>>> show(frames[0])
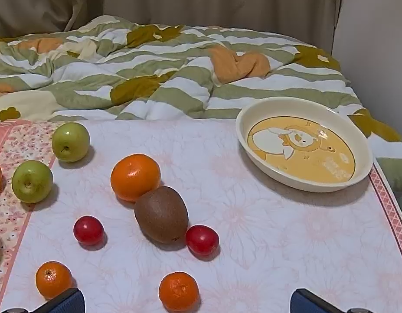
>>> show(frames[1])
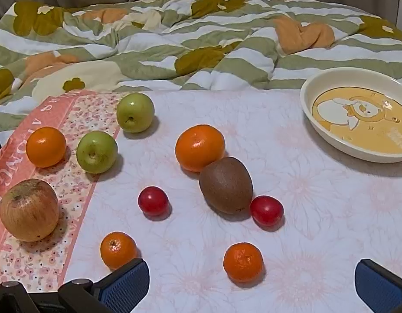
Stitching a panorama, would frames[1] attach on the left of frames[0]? yes
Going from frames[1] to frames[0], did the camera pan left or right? right
